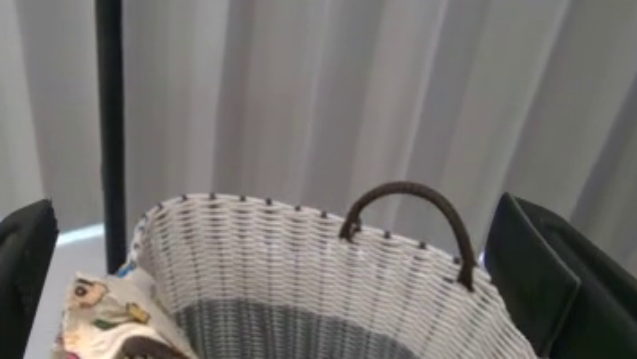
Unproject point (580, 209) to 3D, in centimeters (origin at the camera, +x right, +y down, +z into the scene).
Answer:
(56.7, 6.9, 138.9)

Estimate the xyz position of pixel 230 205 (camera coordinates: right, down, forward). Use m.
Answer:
(-0.107, 0.031, 0.693)

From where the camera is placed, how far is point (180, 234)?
2.262 feet

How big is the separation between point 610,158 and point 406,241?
87.1 centimetres

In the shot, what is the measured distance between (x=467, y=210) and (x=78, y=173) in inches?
33.86

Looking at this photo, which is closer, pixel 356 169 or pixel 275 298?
pixel 275 298

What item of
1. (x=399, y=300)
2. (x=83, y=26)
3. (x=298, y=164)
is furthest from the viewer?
(x=298, y=164)

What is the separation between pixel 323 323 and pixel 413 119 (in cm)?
59.9

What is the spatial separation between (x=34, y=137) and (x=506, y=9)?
936 mm

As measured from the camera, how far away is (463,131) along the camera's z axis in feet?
4.20

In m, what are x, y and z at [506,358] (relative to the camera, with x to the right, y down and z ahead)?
(0.179, 0.174, 0.588)

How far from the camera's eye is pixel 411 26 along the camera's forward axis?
3.737ft

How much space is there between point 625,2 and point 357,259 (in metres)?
0.81

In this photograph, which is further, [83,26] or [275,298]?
[83,26]

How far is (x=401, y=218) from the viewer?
1330 mm

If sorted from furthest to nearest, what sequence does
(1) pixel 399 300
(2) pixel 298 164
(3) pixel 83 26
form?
(2) pixel 298 164 > (3) pixel 83 26 > (1) pixel 399 300

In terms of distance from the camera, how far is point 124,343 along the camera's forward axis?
0.41m

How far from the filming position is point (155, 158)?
1.18 metres

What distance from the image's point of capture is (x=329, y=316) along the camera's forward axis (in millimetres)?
725

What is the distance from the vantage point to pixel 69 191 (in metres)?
1.22

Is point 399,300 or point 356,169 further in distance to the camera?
point 356,169

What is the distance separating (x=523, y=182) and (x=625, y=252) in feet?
0.99

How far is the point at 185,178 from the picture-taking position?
1.22m
